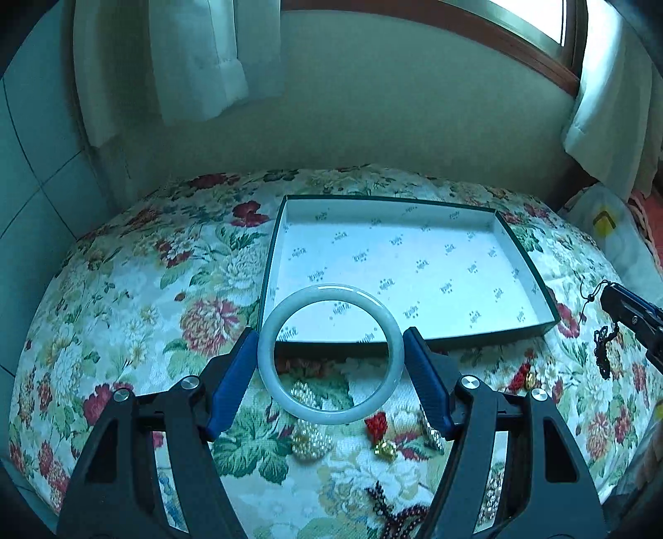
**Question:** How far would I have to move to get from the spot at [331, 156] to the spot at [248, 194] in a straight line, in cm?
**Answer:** Best guess: 20.9 centimeters.

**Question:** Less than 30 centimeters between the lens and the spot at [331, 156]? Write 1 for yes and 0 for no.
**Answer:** 0

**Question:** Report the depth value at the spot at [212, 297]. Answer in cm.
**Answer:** It's about 25.6 centimeters away.

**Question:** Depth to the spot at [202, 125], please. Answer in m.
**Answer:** About 0.439 meters.

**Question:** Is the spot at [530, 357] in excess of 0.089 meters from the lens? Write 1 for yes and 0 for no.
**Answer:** 1

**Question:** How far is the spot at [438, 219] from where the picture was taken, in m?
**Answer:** The depth is 0.353 meters.

